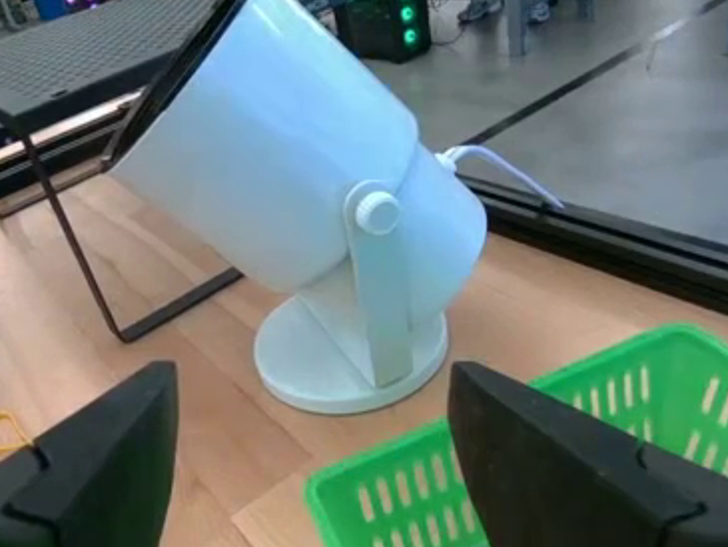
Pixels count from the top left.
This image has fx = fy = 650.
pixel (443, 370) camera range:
331 mm
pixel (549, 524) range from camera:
82 mm
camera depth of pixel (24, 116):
307 mm
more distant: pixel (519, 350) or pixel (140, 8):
Pixel (140, 8)
